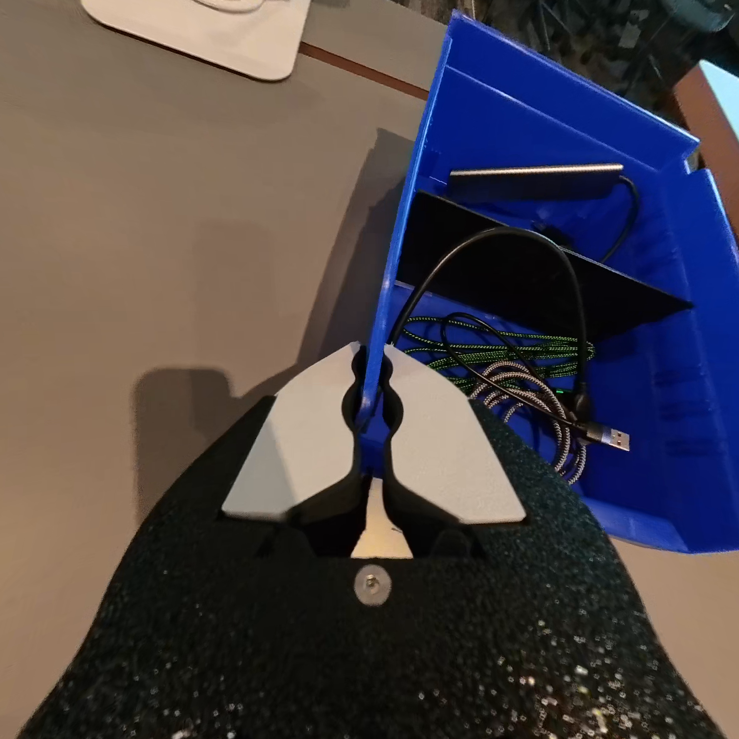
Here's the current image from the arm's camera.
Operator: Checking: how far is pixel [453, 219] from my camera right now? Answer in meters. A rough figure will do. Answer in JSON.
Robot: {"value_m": 0.18}
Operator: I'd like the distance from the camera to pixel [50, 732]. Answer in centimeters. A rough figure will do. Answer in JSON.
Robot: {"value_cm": 4}
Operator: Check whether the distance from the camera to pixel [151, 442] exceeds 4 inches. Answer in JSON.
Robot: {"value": true}
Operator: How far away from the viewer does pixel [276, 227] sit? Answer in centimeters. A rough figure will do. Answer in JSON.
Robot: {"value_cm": 23}
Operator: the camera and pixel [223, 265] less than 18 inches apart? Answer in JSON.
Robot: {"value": true}
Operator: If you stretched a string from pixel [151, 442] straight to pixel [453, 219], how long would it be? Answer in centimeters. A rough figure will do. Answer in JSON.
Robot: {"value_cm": 21}
